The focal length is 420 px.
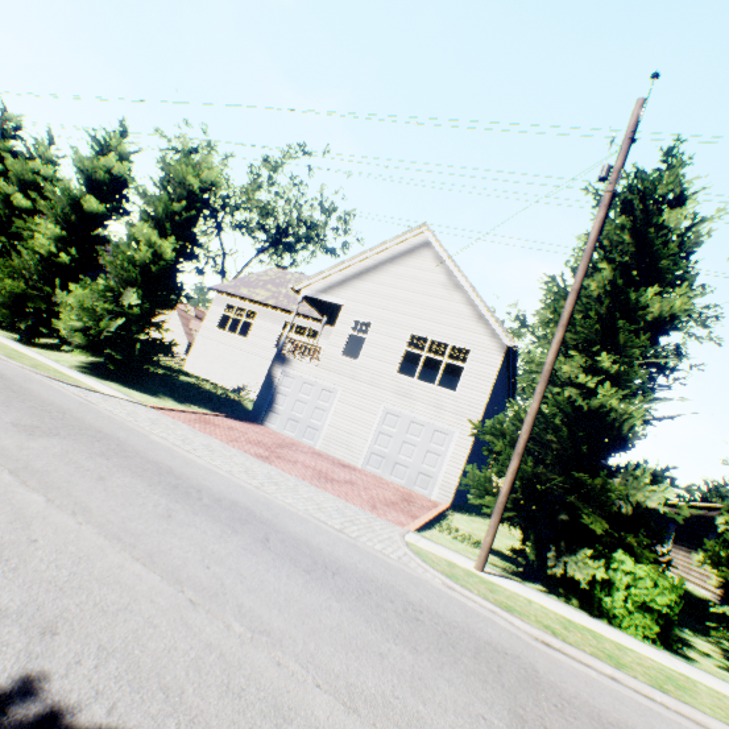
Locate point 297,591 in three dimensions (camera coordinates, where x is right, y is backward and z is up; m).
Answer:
(-0.76, -4.65, -2.57)

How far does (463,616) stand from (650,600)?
528 cm

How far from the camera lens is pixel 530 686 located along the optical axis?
462 centimetres

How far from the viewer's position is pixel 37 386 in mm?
10395

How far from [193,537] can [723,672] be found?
11.5 meters

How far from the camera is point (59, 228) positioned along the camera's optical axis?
66.3ft

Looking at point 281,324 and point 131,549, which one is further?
point 281,324

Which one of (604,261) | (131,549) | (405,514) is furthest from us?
(405,514)

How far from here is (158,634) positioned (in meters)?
3.01

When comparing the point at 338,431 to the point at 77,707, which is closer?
the point at 77,707

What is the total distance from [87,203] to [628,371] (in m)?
22.6

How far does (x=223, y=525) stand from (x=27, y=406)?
5.30m

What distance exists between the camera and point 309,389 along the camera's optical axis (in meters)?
19.7

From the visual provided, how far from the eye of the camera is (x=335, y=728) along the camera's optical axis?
277cm

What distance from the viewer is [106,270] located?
1891 inches

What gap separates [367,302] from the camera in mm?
19901

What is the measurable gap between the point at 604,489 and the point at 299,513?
6.74 metres

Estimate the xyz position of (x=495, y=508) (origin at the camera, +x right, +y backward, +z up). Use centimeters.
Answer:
(287, -923, -319)

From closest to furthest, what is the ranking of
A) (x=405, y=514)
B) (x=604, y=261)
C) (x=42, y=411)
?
(x=42, y=411) < (x=604, y=261) < (x=405, y=514)

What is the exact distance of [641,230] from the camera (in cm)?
1096

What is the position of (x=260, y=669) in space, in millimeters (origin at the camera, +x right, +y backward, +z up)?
(-787, -3071, -2303)

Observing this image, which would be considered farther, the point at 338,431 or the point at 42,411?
the point at 338,431

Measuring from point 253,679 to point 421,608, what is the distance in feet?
10.8
